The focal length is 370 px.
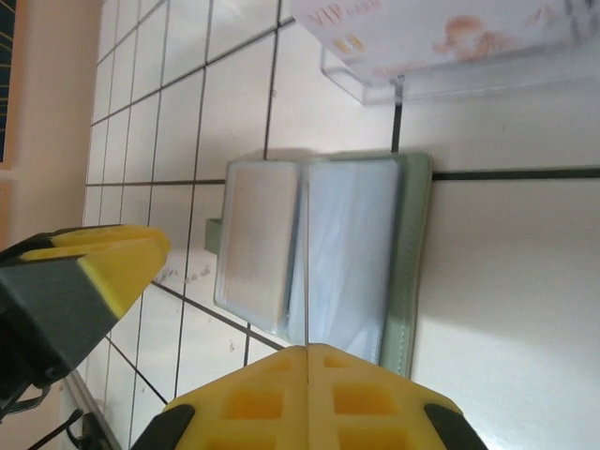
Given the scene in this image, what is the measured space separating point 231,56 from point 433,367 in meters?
0.253

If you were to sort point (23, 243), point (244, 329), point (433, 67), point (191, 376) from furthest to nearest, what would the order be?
point (191, 376) → point (244, 329) → point (23, 243) → point (433, 67)

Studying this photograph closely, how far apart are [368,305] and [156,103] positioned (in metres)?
0.341

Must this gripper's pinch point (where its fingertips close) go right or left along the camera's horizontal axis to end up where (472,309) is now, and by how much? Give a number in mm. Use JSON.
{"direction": "right", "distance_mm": 62}

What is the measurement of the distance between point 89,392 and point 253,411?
1.909 feet

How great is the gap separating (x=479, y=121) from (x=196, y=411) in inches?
5.34

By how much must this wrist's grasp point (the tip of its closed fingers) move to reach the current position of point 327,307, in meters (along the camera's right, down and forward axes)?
(0.012, 0.005, 0.090)

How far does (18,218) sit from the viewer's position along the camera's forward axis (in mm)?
594

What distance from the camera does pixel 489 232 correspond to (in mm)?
134

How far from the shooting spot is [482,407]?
0.132 m

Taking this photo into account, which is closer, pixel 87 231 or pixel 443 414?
pixel 443 414

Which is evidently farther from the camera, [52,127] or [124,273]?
[52,127]

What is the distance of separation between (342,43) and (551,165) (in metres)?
0.091

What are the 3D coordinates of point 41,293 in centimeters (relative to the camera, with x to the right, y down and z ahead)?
(-11.4, 2.9, 16.2)

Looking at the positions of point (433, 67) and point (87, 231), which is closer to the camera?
point (433, 67)

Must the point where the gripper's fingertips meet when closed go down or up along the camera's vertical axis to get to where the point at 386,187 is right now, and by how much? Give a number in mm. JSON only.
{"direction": "up", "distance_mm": 52}

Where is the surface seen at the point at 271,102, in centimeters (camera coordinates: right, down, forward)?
(-1.8, -8.2, 24.0)

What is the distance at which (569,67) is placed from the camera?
0.389 feet

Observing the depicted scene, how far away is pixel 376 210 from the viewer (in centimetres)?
16.4

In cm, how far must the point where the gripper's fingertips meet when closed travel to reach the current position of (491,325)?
7.7

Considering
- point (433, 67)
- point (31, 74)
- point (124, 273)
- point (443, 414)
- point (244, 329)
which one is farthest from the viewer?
point (31, 74)

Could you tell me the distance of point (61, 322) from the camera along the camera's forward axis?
0.168m

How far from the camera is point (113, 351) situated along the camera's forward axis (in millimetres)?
457

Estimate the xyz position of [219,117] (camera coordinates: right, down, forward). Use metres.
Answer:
(-0.062, -0.087, 0.288)

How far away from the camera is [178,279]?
1.078ft

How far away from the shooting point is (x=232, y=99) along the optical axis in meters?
0.275

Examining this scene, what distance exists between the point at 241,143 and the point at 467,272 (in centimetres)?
17.9
